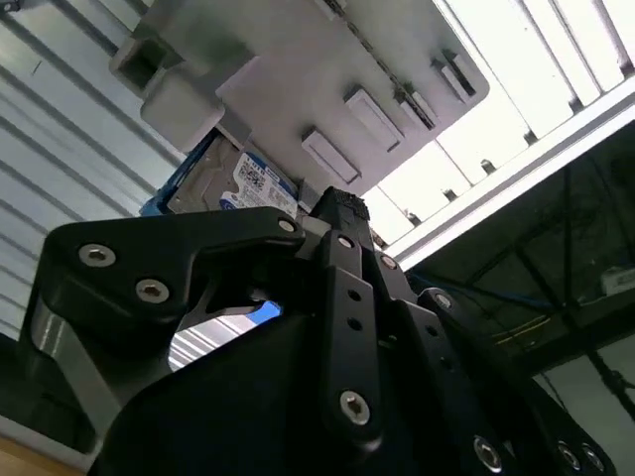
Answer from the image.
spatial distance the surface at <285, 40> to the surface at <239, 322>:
0.301 metres
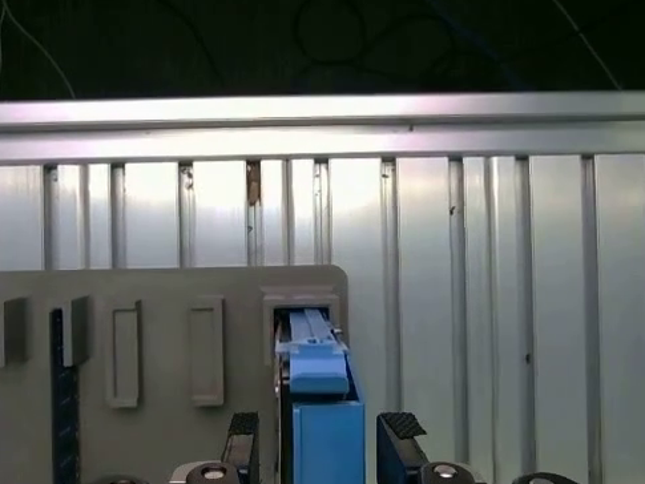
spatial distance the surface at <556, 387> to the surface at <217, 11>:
1.045 metres
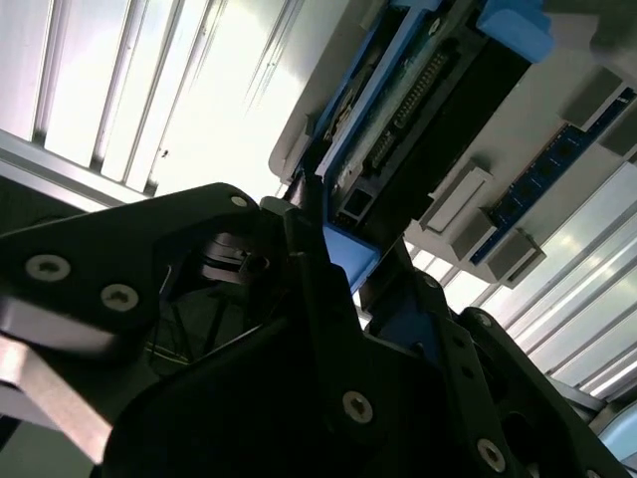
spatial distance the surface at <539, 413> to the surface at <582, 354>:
0.342 metres
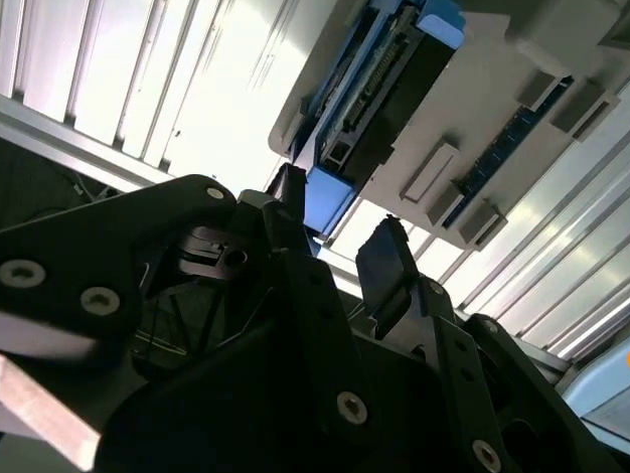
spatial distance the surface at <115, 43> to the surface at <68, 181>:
1.106 metres
